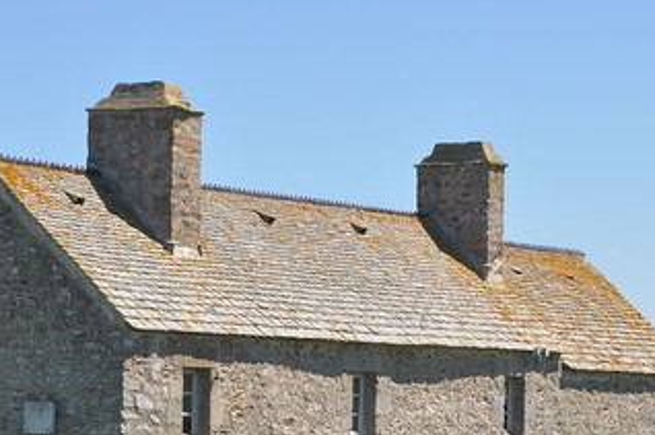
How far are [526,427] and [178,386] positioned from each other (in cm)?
922

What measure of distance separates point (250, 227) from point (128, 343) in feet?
20.0

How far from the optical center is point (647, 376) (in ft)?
118

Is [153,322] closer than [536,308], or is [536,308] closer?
[153,322]

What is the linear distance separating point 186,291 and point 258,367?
165cm

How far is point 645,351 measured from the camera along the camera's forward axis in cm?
3675

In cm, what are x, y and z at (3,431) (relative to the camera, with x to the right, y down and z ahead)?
(-497, 328, 2616)

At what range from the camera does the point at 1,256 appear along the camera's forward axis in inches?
1045

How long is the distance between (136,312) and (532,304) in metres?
12.8

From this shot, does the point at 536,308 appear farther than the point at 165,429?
Yes

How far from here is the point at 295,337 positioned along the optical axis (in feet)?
89.2

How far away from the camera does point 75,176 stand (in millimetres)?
28437

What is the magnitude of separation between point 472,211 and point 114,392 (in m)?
12.8

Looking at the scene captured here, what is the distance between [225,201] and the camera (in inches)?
1214

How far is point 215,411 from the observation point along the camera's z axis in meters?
26.0

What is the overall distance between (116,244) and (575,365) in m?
11.1

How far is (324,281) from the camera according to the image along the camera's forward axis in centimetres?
2995

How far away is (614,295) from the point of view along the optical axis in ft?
130

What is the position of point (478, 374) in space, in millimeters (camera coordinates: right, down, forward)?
(2790, 2886, 31270)

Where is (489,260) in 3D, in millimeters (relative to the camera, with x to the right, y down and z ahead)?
(3347, 895, 35165)

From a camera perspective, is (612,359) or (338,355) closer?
(338,355)
